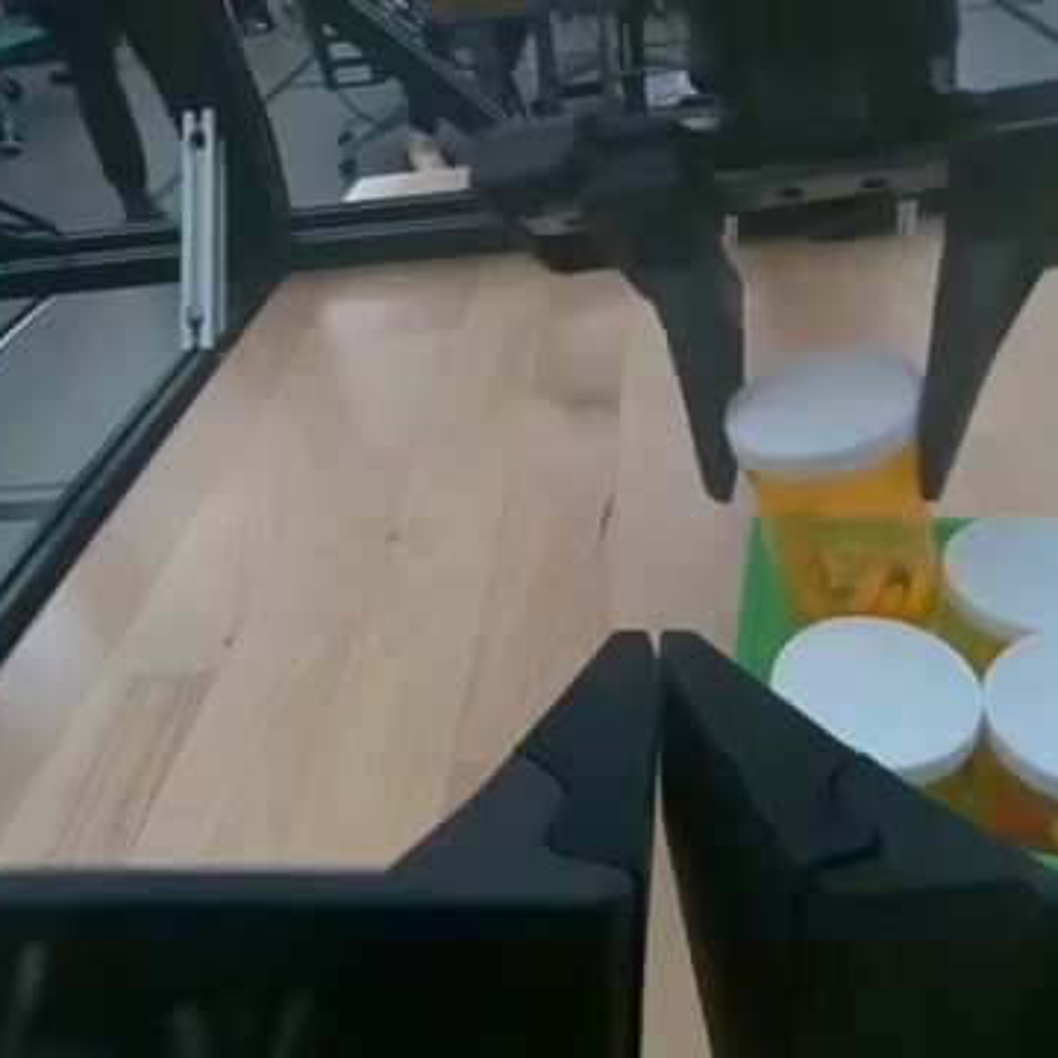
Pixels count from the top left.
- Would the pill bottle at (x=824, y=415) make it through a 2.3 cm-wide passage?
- No
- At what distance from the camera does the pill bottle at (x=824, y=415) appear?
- The camera sees the pill bottle at (x=824, y=415) at a depth of 21.7 cm.
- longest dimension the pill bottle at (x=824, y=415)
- End to end, the pill bottle at (x=824, y=415) spans about 6.4 cm.
